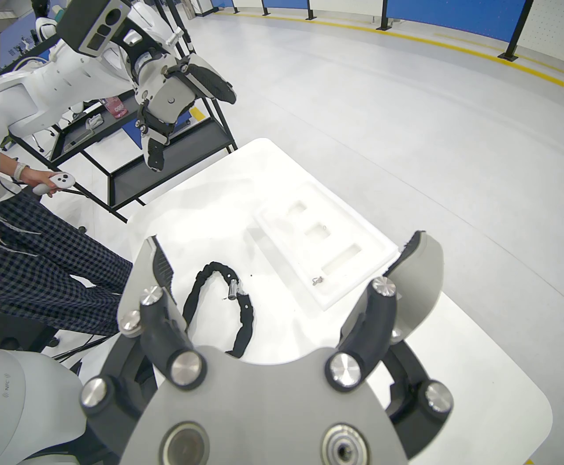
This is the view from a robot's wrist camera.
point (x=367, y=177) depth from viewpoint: 130.1 centimeters
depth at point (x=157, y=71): 23.6 centimeters
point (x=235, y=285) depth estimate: 49.0 centimeters
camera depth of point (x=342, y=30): 250.6 centimeters
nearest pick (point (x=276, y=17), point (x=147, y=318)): Point (x=147, y=318)
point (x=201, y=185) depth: 73.8 centimeters
